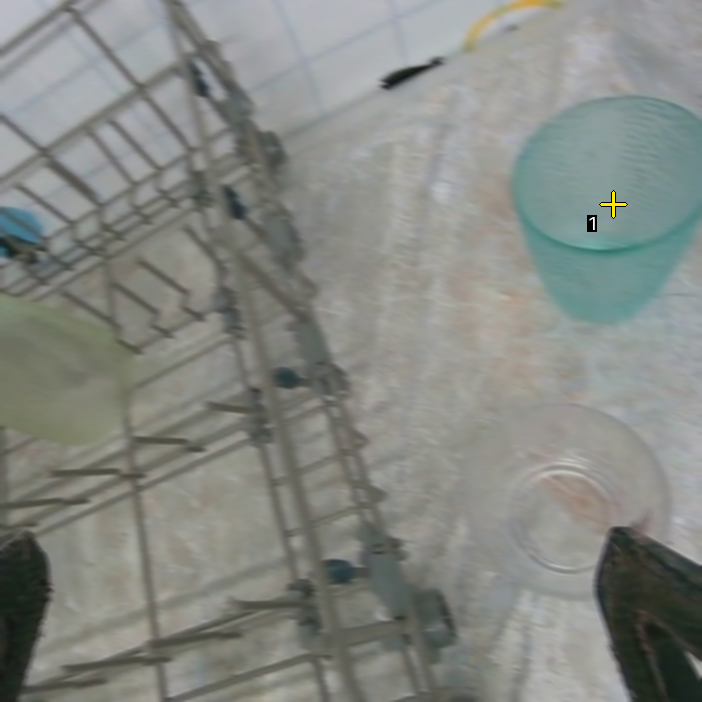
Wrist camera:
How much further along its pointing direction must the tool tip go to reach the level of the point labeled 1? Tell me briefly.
Still 24.2 centimeters.

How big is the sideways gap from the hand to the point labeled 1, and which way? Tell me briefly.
15.9 centimeters right or so.

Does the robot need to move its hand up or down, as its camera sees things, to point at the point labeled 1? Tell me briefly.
It has to go up to point at the point labeled 1.

